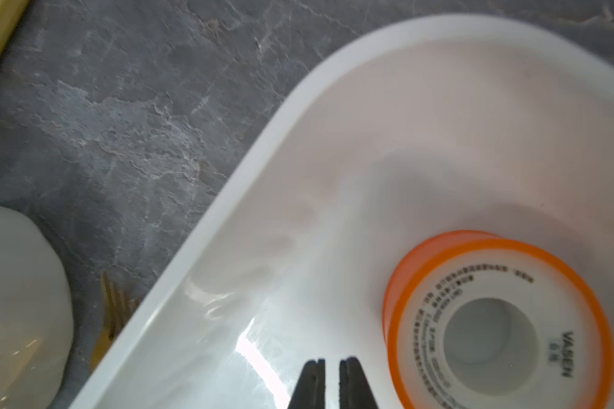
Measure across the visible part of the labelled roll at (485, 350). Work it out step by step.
Physical size: about 7.1 cm
Edge pixels: (388, 350), (613, 350)
Size in the image = 613 - 388 = 225 px
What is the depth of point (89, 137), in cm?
16.0
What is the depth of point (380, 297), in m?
0.126
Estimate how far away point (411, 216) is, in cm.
12.6
